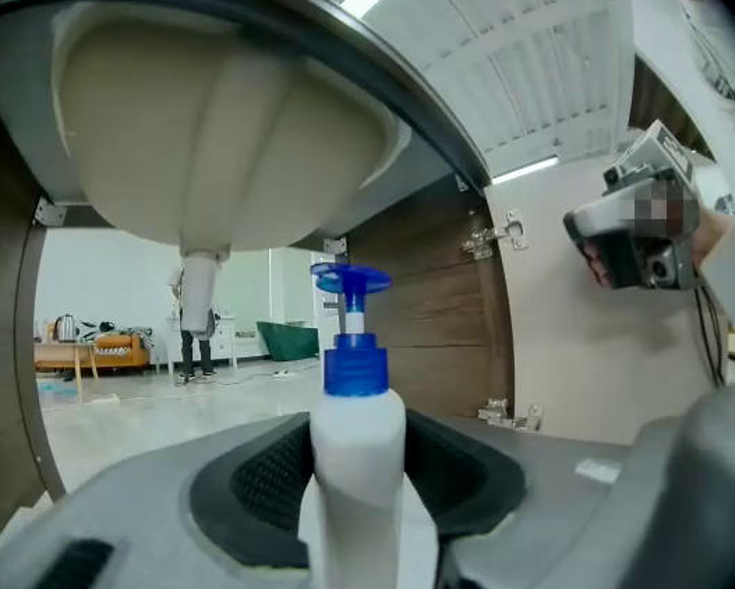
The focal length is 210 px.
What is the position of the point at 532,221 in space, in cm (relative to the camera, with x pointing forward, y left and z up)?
(26.8, -24.6, 11.2)

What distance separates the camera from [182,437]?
0.645 m

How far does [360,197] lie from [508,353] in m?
0.425

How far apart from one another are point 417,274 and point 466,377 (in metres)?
0.223

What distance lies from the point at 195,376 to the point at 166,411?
4.317 feet

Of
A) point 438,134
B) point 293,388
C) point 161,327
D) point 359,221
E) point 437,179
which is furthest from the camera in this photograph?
point 161,327

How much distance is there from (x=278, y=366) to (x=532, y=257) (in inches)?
121.25

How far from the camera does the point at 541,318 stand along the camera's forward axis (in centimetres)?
25.6

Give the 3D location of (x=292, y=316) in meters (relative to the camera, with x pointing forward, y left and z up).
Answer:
(4.265, 1.594, -0.448)

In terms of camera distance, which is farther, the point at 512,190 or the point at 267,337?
the point at 267,337

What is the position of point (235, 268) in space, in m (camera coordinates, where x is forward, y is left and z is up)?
(3.576, 2.512, 0.530)

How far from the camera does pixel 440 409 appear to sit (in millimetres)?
374

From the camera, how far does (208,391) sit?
4.667ft

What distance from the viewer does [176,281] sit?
75.50 inches

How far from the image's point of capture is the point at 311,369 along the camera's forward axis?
2486 mm

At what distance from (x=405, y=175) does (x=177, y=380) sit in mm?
2801

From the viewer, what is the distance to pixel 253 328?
362.7 cm

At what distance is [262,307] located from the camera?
3841 millimetres

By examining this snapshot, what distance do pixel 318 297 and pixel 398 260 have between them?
4.533 m

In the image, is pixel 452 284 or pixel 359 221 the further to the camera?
pixel 359 221

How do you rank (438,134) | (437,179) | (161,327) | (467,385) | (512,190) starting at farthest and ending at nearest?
(161,327)
(437,179)
(467,385)
(512,190)
(438,134)

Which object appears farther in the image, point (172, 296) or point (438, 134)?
point (172, 296)

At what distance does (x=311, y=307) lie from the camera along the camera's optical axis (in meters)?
4.669
